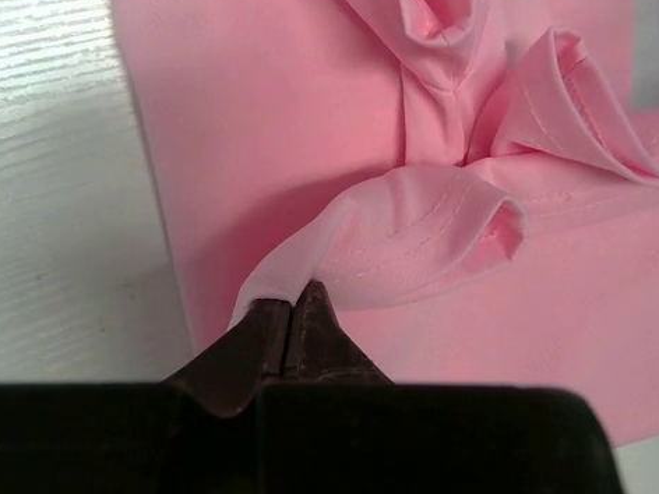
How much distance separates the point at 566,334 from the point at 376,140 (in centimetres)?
11.7

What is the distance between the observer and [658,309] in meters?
0.233

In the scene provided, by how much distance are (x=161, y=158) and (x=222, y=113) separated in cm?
2.6

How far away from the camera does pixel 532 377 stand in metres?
0.242

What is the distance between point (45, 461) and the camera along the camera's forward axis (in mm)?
32

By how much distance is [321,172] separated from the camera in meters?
0.205

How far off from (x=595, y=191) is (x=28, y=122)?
19.4 cm

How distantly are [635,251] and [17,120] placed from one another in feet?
0.757

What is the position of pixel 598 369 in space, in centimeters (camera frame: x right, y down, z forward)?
(11.7, 5.3, 24.1)

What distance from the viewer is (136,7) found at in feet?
0.552

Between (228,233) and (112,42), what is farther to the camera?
(228,233)

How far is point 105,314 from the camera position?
187mm

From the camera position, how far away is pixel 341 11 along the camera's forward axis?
192 mm

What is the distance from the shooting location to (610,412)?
24.6cm

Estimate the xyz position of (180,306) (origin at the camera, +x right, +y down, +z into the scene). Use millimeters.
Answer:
(-54, 21, 198)

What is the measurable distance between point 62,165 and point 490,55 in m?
0.161

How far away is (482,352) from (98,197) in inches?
6.42

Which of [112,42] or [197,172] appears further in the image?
[197,172]

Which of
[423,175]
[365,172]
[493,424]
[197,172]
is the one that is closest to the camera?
[493,424]

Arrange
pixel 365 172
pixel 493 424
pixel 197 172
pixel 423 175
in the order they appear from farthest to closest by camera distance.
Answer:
pixel 365 172
pixel 197 172
pixel 423 175
pixel 493 424

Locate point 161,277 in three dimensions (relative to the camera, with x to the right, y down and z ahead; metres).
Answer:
(-0.059, 0.011, 0.192)

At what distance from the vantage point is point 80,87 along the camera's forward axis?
16.7cm
